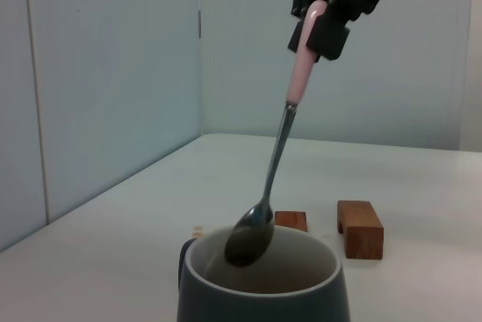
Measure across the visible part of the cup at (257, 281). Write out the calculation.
Physical span ≈ 8.1 cm
Opposite edges: (180, 281), (345, 281)
Span in the image = 345 - 180 = 165 px
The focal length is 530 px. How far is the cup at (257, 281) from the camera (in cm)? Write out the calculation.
Depth = focal length * physical span / span in the image = 530 * 8.1 / 165 = 26.0 cm
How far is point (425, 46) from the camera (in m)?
0.781
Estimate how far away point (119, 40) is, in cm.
66.8
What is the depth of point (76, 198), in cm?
60.9
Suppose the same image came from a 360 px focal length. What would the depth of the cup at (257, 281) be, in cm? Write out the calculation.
Depth = focal length * physical span / span in the image = 360 * 8.1 / 165 = 17.7 cm
